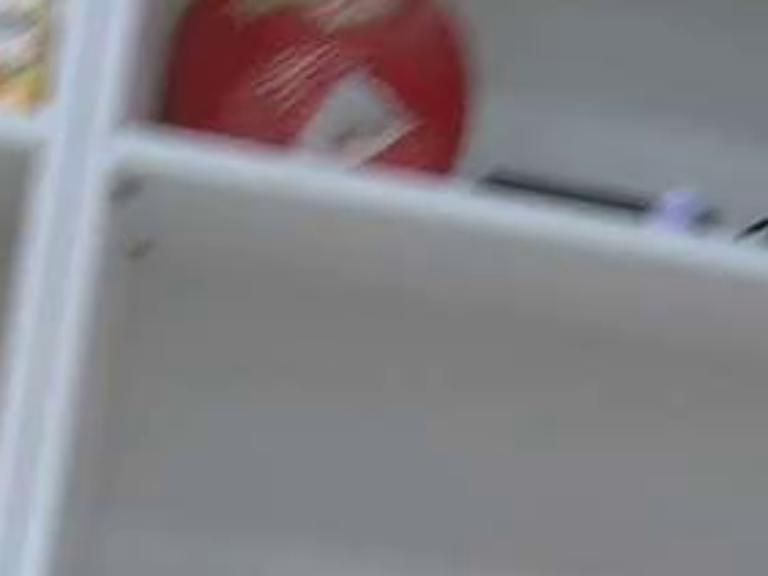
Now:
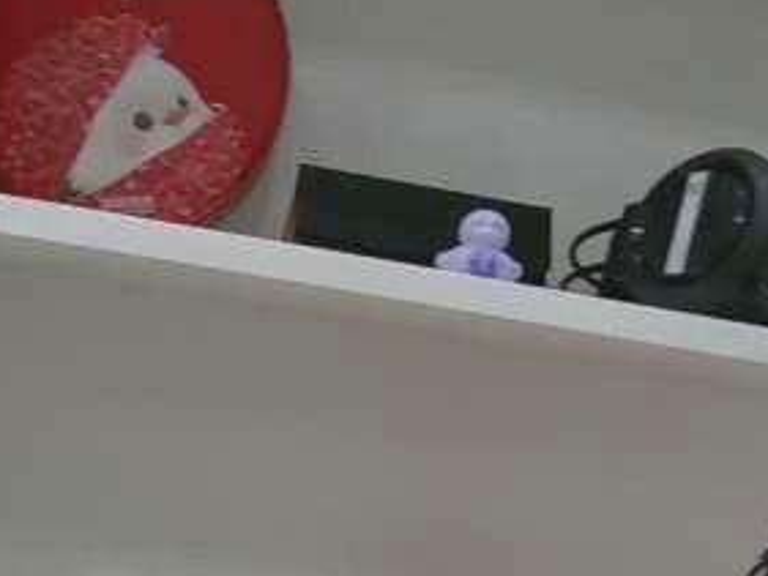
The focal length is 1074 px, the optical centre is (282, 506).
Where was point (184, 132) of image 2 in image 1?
[383, 143]
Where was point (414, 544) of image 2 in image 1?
[582, 536]
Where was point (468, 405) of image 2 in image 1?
[630, 403]
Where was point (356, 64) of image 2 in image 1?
[521, 97]
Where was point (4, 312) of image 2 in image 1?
[202, 316]
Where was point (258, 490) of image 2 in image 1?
[435, 482]
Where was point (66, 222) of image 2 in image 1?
[324, 180]
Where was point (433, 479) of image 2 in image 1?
[599, 473]
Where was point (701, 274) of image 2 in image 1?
out of view
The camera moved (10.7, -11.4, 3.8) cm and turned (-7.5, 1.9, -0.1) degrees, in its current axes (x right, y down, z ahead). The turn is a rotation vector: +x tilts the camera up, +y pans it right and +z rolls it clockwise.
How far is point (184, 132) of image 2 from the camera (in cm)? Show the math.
In image 1: (383, 143)
Lens distortion: small
With the camera's turn undone = (383, 143) rotated by (7.5, -1.9, 0.1) degrees = (353, -20)
Disparity in x = 353 - 184 = 169 px
Pixels from centre = 353 - 282 = 71 px
Depth = (focal length * move right - pixels from centre * move ahead) / disparity = (1074 * 10.7 - 71 * 3.8) / 169 = (11491.8 - 269.8) / 169 = 11222 / 169 = 66.4 cm
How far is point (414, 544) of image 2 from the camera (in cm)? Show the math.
In image 1: (582, 536)
Lens distortion: small
With the camera's turn undone = (582, 536) rotated by (7.5, -1.9, 0.1) degrees = (545, 396)
Disparity in y = 396 - 544 = -148 px
Pixels from centre = 396 - 506 = -110 px
Depth = (focal length * move down - pixels from centre * move ahead) / disparity = (1074 * (-11.4) - (-110) * 3.8) / (-148) = (-12243.6 - (-418)) / (-148) = -11825.6 / (-148) = 79.9 cm
